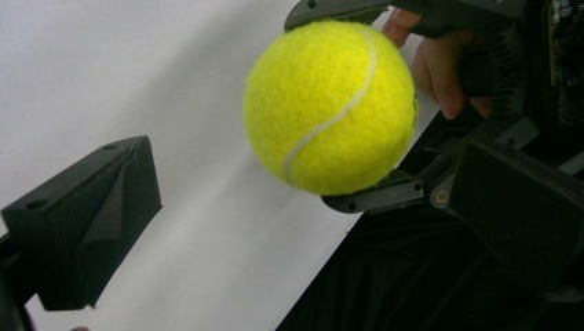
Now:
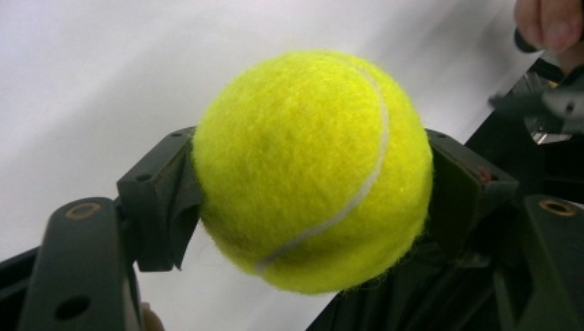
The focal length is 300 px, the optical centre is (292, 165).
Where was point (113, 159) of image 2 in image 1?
hidden
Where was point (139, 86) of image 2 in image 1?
[83, 121]
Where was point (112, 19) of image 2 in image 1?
[50, 65]
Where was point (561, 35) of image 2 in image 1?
moved
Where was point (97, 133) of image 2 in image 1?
[47, 167]
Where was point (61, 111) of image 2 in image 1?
[11, 151]
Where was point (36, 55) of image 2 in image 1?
out of view
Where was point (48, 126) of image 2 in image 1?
[1, 166]
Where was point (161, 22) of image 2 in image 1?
[97, 62]
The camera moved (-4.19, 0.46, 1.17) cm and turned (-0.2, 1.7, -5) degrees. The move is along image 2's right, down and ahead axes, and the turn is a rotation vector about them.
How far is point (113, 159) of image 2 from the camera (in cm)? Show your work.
Match in image 1: hidden, so can't triangulate
Estimated depth: about 15.2 cm
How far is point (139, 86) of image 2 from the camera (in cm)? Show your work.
Match in image 1: (83, 121)
Lens distortion: small
With the camera's turn undone = (83, 121) rotated by (0.2, -1.7, 5) degrees = (74, 100)
Shift in x = 74 - 139 = -65 px
Pixels from centre = 74 - 292 = -218 px
Depth = (focal length * move right - pixels from centre * move ahead) / shift = (300 * (-4.19) - (-218) * 1.17) / (-65) = (-1257 - (-255.06)) / (-65) = -1001.94 / (-65) = 15.4 cm
